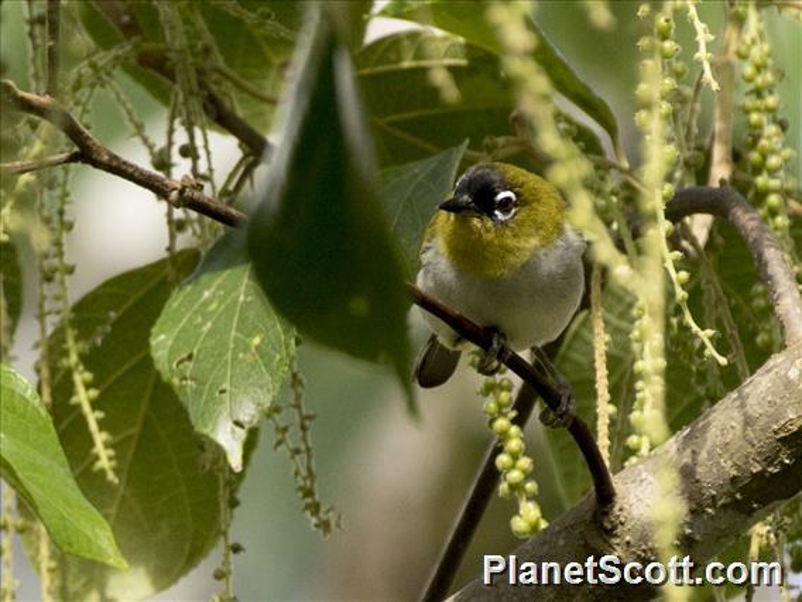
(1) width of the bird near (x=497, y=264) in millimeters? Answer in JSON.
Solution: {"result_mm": 53}
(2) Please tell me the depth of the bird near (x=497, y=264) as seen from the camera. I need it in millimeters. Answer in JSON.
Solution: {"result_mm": 668}
